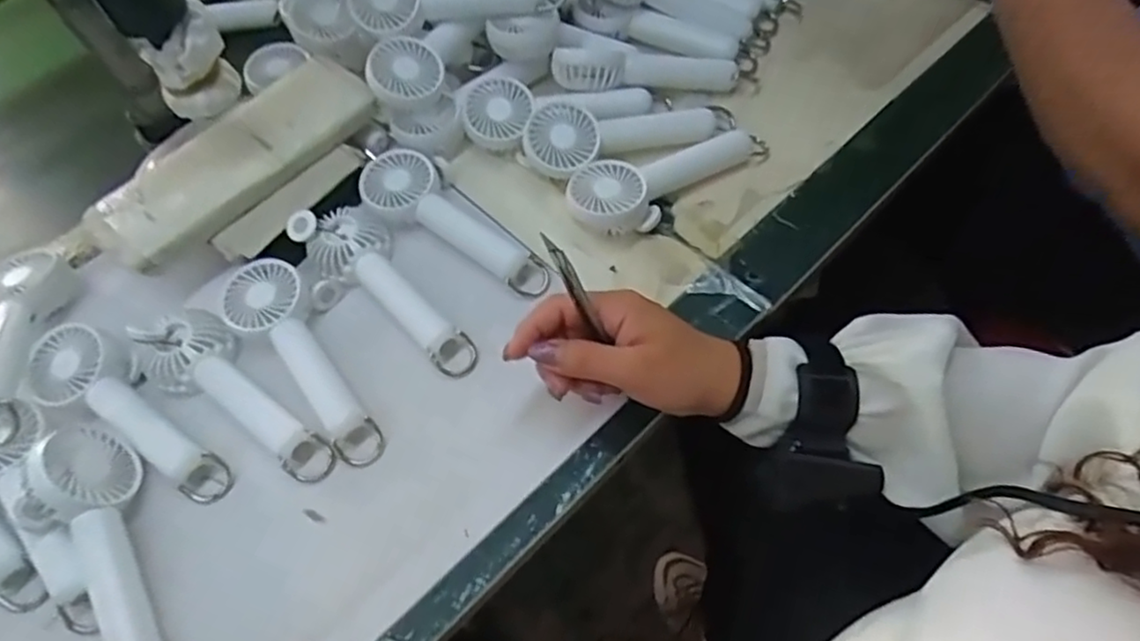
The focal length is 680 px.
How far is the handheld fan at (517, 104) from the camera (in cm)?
53.2
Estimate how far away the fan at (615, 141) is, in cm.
52.0
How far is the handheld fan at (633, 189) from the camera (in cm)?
50.5
